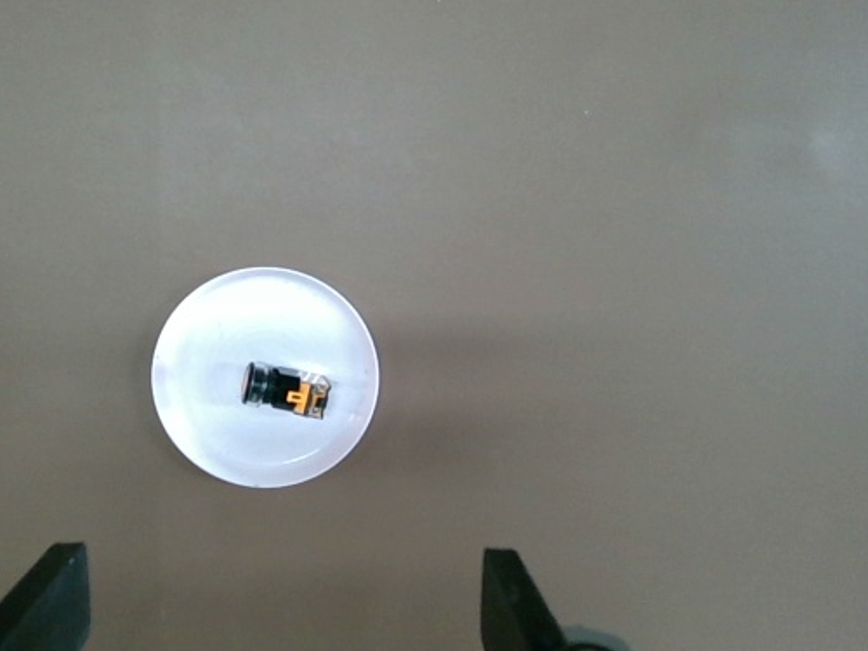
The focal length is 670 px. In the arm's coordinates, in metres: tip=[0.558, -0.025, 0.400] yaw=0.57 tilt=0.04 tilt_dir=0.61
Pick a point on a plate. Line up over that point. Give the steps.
Plate: at (268, 316)
Where the gripper would land: (299, 338)
Gap right in the picture ≈ -0.026 m
Gap up in the picture ≈ 0.018 m
Picture right, in the arm's axes = (cos(yaw), sin(yaw)) = (cos(0.57), sin(0.57)) = (0.842, 0.540)
Picture up, in the arm's axes = (-sin(yaw), cos(yaw)) = (-0.540, 0.842)
Move = gap right × picture right + gap up × picture up = -0.026 × (0.842, 0.540) + 0.018 × (-0.540, 0.842) = (-0.032, 0.001) m
New position = tip + move = (0.558, -0.025) + (-0.032, 0.001) = (0.526, -0.024) m
Distance to move = √((-0.032)² + 0.001²) = 0.032 m
Lined up before moving (within 0.02 m)? 0.032 ≥ 0.02, so no
